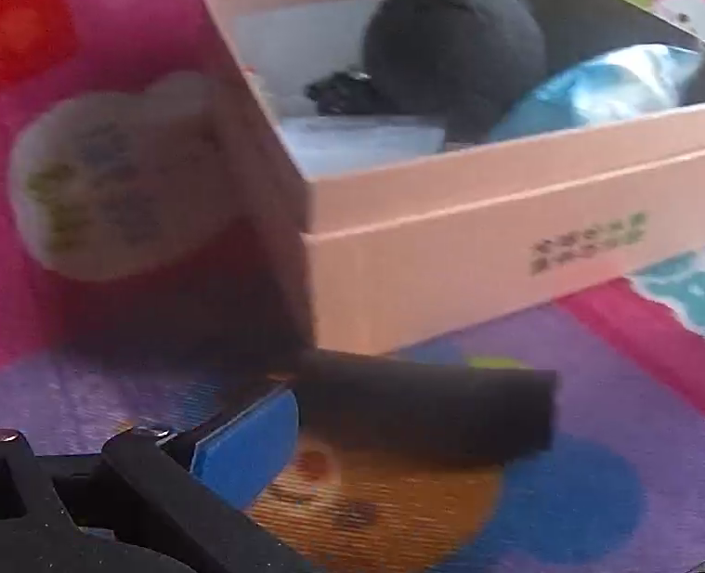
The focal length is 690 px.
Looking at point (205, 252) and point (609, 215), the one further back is point (205, 252).
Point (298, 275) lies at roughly 20.7 cm from the camera.
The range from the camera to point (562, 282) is 23.4 cm.
